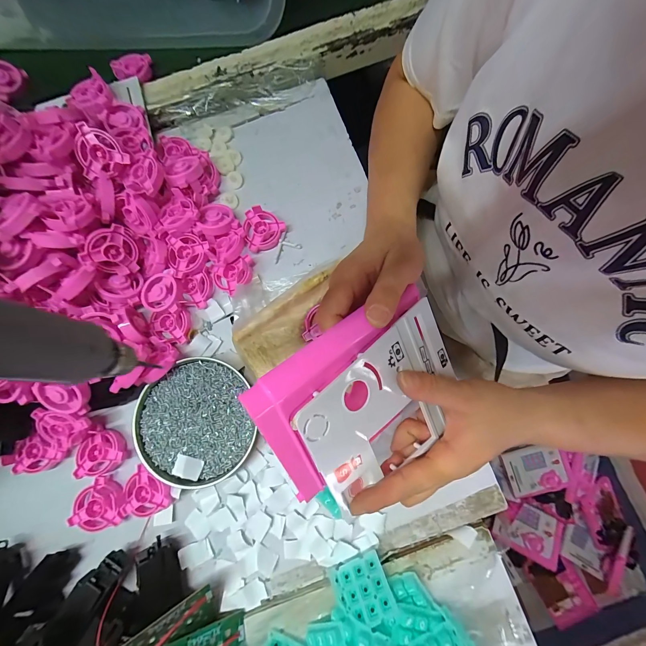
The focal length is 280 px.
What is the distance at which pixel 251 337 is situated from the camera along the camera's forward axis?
0.328 meters

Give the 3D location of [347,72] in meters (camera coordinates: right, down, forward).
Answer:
(0.040, -0.405, 0.460)

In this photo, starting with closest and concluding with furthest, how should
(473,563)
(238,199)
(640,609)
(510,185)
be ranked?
(510,185), (473,563), (238,199), (640,609)

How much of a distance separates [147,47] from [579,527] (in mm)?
1535

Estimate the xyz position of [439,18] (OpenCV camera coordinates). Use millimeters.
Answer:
(100, -261, 244)

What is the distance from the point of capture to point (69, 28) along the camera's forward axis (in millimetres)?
458

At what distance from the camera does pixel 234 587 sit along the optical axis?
1.006 feet

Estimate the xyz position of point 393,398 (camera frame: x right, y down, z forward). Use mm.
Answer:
(53, 56, 214)

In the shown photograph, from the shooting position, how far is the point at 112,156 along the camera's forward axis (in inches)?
12.89

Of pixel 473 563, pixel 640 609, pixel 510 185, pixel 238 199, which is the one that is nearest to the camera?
pixel 510 185

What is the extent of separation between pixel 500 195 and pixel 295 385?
0.654 feet

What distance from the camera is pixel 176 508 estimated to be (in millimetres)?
325

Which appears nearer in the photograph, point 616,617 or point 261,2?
point 261,2

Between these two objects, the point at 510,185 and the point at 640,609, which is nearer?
the point at 510,185

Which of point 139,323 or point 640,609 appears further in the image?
point 640,609

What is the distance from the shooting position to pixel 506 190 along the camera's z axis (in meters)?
0.201

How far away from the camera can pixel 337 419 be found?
18.8 cm

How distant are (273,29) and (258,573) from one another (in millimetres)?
705

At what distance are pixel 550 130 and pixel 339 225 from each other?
24.0 cm

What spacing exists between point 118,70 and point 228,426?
523 millimetres

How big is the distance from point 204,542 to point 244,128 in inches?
21.06

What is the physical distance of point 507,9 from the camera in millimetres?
195

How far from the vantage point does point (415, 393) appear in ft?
0.678
